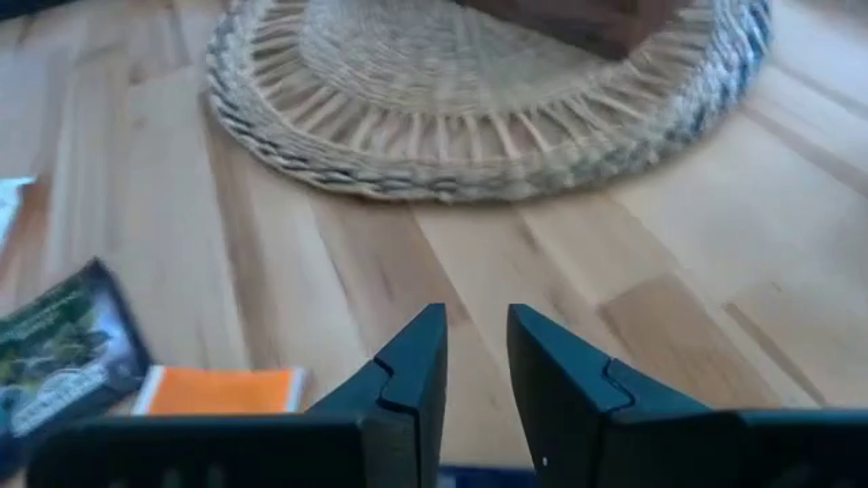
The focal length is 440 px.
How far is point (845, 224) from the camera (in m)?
0.18
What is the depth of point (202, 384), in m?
0.17
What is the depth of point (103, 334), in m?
0.19
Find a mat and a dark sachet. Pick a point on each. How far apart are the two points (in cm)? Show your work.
Mat: at (475, 95), depth ≈ 25.2 cm
Dark sachet: at (54, 344), depth ≈ 18.5 cm
Gap across the image ≈ 22.3 cm
Depth gap = 25.2 - 18.5 = 6.7 cm
Total distance = √(gap across the image² + depth gap²) = √(22.3² + 6.7²) = 23.3 cm
